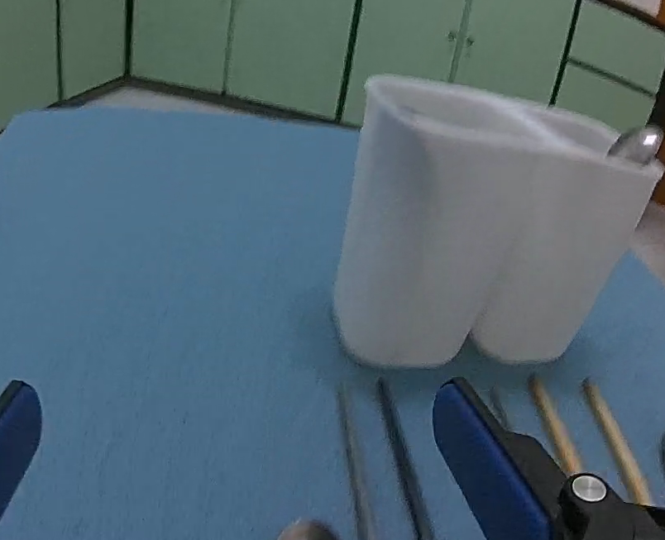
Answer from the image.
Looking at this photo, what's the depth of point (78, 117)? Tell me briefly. I'd estimate 40.0 cm.
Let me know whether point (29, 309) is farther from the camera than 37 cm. no
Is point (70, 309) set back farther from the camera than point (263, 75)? no
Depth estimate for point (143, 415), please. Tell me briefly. It's 18.7 cm away.
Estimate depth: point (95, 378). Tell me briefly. Its depth is about 19.5 cm.
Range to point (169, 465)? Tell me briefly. About 17.3 cm.
